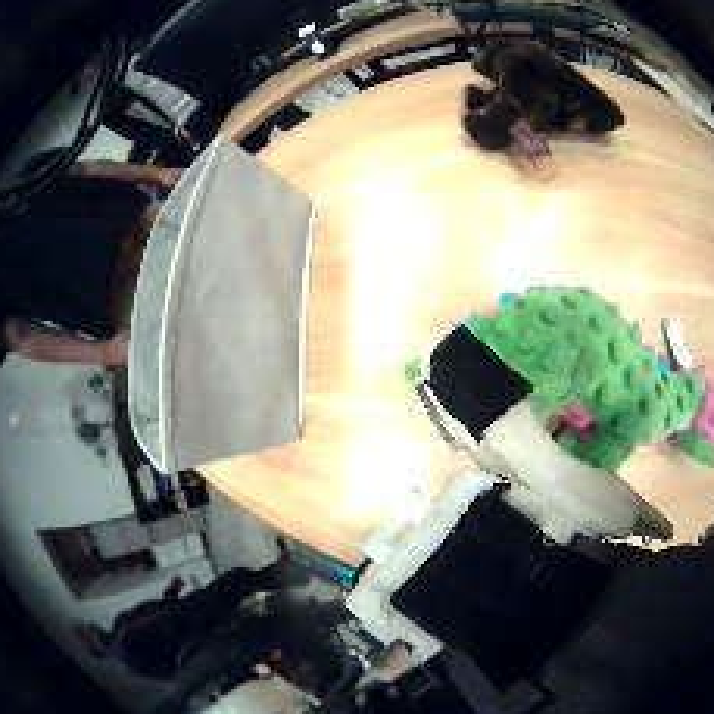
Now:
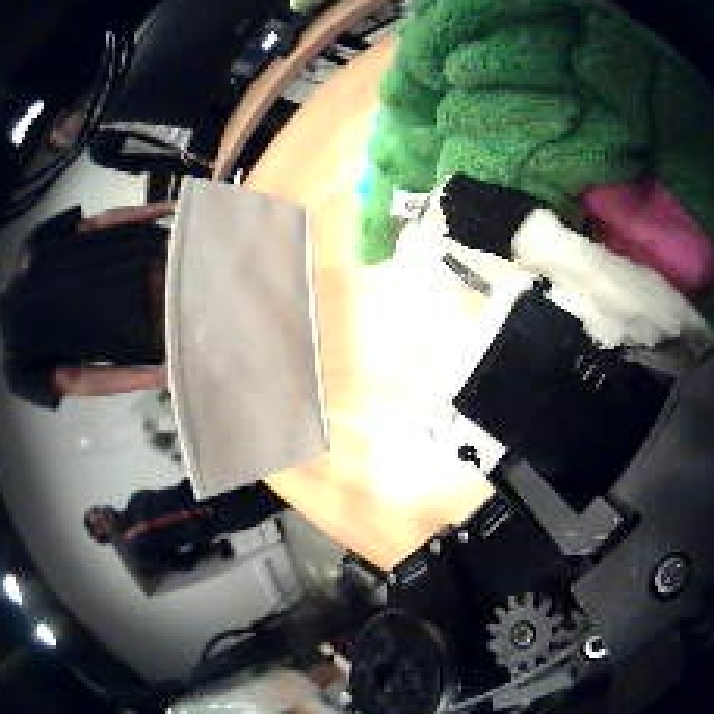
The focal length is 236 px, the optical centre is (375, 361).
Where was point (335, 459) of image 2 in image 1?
[304, 447]
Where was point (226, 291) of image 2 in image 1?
[233, 257]
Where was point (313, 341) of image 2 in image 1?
[299, 327]
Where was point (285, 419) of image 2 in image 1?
[265, 398]
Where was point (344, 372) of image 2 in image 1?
[330, 358]
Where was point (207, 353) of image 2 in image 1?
[204, 313]
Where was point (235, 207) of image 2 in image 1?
[256, 183]
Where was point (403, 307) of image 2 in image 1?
[401, 303]
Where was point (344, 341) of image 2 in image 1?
[335, 329]
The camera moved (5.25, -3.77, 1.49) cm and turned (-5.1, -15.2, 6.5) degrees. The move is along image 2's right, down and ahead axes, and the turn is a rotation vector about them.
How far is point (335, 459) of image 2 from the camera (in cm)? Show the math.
Same point in image 1: (304, 447)
Lens distortion: small
With the camera's turn undone = (304, 447) rotated by (5.1, 15.2, -6.5) degrees = (378, 425)
Shift in x = 378 - 335 = 43 px
Pixels from centre = 378 - 375 = 3 px
Depth = (focal length · move right - pixels from centre · move ahead) / shift = (236 · 5.25 - 3 · 1.49) / 43 = (1239 - 4.47) / 43 = 1234.53 / 43 = 28.7 cm
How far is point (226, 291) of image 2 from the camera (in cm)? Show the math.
Same point in image 1: (233, 257)
Lens distortion: too large to triangulate
Depth by eye ≈ 20.2 cm
